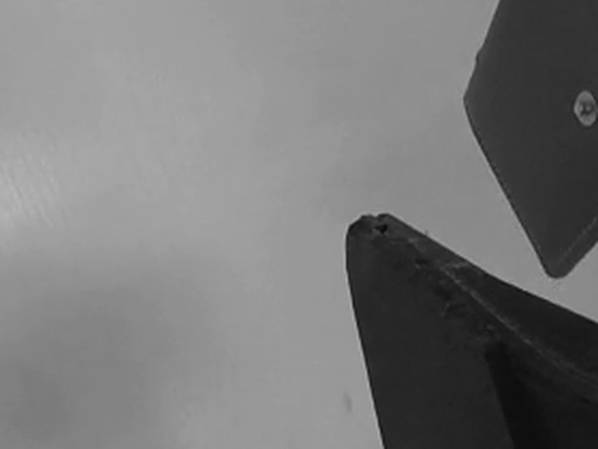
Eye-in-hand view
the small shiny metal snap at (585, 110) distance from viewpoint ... 22.7 cm
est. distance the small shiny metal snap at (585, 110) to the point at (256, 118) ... 25.2 cm
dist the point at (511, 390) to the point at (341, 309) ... 37.6 cm
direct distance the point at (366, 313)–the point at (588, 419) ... 7.0 cm
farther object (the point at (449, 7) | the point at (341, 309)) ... the point at (449, 7)
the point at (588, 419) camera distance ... 7.7 cm
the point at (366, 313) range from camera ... 14.6 cm
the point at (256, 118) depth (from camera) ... 45.8 cm
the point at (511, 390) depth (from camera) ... 9.1 cm
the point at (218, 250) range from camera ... 42.4 cm
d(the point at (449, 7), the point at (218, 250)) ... 27.2 cm
